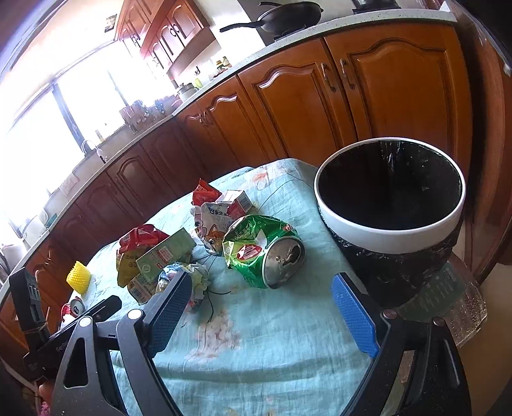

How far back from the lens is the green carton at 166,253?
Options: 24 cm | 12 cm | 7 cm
24 cm
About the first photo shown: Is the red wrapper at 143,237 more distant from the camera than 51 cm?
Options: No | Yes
No
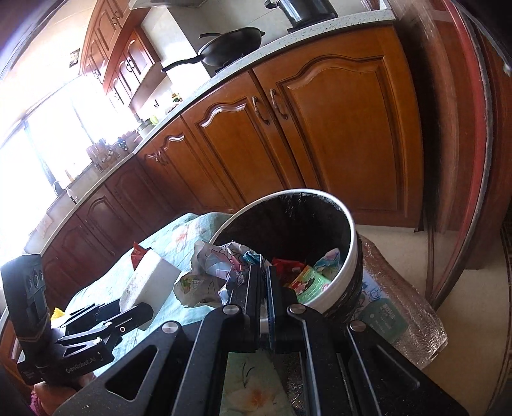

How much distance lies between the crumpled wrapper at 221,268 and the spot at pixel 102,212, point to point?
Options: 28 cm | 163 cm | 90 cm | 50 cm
163 cm
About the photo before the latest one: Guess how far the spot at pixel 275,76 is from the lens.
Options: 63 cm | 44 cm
63 cm
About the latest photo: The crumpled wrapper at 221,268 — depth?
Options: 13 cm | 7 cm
13 cm
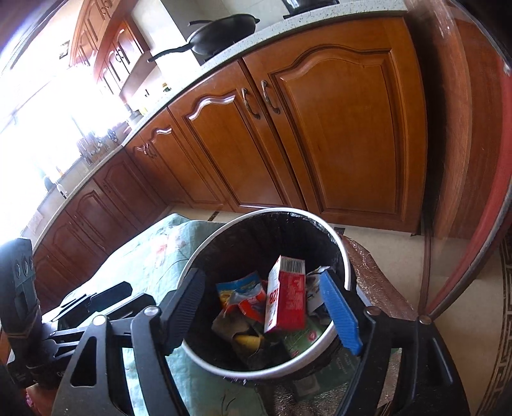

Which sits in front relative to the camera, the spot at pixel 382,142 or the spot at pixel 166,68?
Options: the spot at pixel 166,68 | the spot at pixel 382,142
the spot at pixel 382,142
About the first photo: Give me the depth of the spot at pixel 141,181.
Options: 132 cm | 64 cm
132 cm
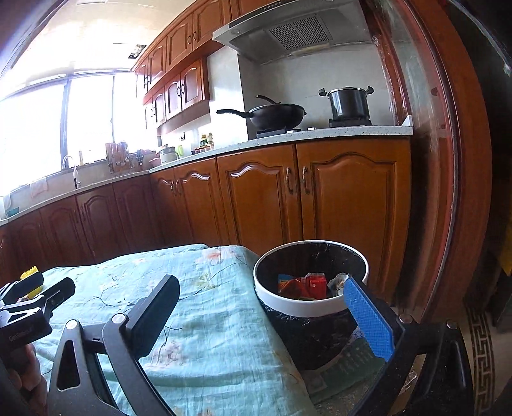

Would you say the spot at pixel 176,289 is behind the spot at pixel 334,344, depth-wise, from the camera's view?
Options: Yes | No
No
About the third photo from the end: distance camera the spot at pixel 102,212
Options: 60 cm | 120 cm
120 cm
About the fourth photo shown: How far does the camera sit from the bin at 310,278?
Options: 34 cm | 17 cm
34 cm
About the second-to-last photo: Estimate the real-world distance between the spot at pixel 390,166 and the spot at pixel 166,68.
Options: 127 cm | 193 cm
127 cm
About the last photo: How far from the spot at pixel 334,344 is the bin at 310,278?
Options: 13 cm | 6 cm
13 cm
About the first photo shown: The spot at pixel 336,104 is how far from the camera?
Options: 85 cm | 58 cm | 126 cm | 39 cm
58 cm
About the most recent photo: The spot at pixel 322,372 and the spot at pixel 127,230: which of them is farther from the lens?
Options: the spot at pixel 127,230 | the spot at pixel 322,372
the spot at pixel 127,230
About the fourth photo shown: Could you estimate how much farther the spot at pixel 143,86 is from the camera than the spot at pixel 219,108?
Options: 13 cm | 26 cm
26 cm
